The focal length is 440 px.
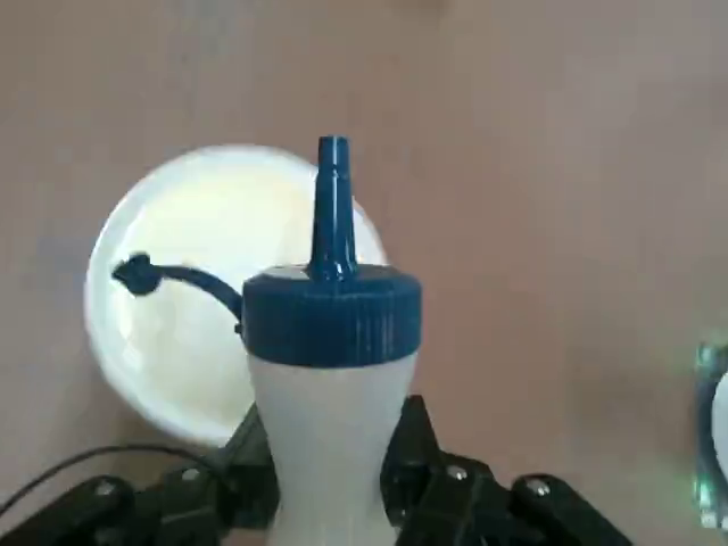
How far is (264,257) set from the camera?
293 mm

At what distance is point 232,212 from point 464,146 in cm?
22.7

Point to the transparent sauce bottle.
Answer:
(329, 375)

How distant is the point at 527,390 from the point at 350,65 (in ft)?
1.041

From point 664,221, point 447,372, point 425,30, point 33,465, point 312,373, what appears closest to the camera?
point 312,373

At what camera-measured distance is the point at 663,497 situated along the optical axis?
1.465ft

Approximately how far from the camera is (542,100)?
461mm

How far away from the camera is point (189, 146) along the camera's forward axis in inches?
11.50

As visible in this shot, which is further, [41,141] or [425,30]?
[425,30]

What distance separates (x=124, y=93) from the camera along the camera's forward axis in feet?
0.916

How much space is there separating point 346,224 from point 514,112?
1.308 feet

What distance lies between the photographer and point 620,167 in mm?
506

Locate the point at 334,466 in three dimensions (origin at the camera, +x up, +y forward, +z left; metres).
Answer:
(-0.044, 0.102, 0.008)

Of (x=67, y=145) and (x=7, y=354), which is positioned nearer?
(x=7, y=354)

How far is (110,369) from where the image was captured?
0.765 ft

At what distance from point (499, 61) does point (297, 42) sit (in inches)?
8.56

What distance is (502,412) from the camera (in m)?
0.373

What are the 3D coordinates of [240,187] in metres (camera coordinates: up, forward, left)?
(0.058, 0.281, 0.081)
